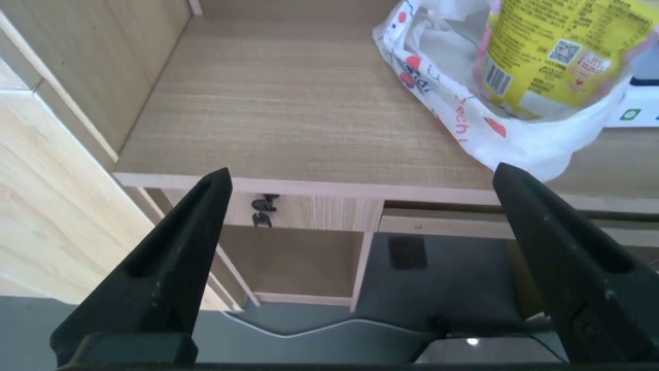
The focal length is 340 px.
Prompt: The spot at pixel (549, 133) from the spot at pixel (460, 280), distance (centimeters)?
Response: 85 cm.

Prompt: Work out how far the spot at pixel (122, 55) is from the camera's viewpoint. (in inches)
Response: 15 in.

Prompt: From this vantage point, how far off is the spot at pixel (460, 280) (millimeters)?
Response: 1063 mm.

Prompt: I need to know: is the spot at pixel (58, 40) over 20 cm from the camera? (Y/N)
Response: Y.

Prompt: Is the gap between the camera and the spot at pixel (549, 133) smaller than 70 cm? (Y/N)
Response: Y.

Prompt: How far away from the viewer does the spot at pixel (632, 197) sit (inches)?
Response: 15 in.

